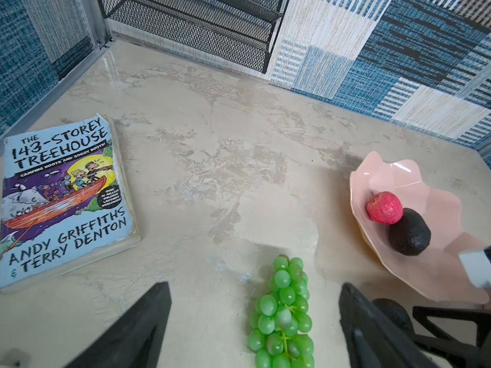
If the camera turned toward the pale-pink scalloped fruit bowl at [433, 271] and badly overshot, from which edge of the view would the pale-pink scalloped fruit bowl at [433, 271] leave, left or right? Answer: left
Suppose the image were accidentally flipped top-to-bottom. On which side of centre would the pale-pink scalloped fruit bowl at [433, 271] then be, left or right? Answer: right
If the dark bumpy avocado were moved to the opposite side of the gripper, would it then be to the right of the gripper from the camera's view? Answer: no
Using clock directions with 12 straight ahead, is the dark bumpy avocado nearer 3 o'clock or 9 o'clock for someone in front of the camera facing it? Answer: 9 o'clock
